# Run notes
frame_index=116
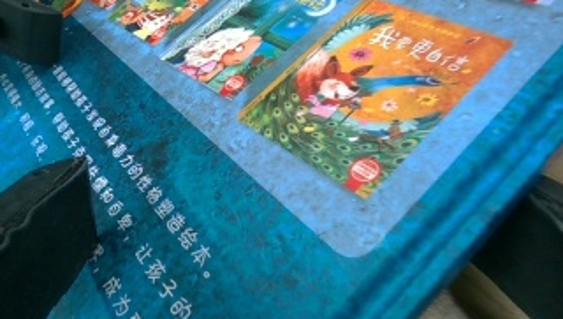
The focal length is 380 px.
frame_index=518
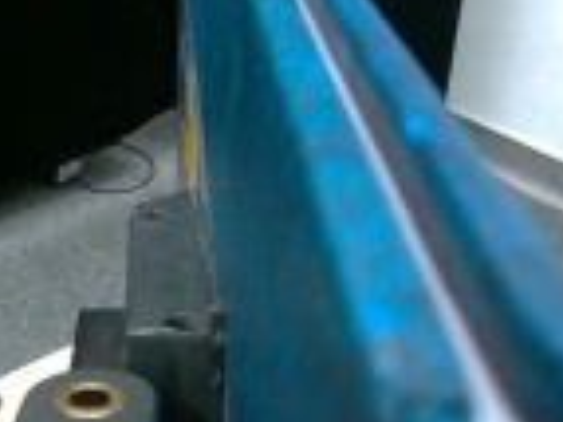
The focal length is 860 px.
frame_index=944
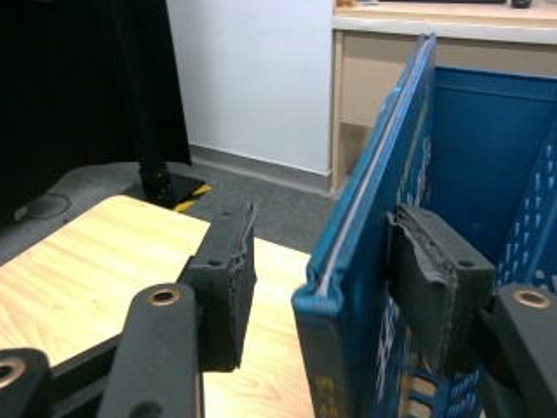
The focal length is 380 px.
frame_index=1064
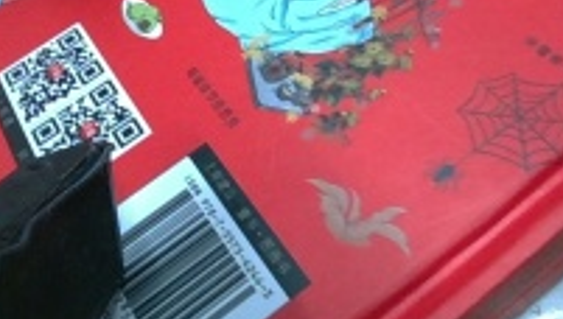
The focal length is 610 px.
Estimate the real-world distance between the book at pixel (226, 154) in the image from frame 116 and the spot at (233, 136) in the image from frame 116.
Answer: 0.2 in
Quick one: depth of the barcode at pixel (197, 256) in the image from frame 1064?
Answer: 4.1 in
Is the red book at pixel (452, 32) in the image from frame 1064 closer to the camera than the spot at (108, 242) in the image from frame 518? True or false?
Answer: true
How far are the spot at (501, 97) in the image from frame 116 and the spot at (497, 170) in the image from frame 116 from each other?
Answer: 0.8 in
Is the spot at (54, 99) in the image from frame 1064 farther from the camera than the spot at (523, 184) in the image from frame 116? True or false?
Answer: true
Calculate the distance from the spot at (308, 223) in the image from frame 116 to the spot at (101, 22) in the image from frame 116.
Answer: 5.0 in
